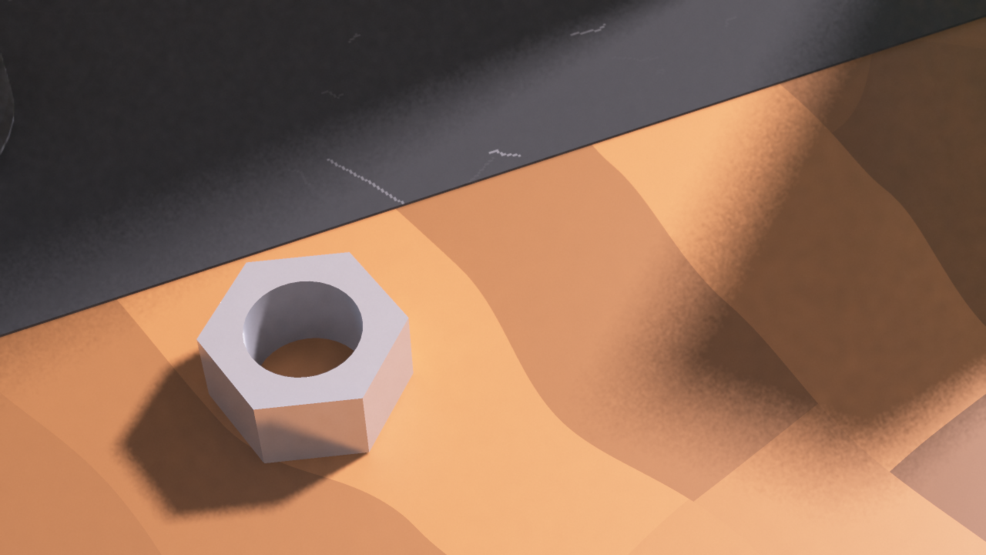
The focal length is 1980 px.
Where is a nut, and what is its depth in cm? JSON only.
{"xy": [292, 314], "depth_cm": 35.9}
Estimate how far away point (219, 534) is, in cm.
34.0
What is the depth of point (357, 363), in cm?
34.1
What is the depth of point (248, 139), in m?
0.395
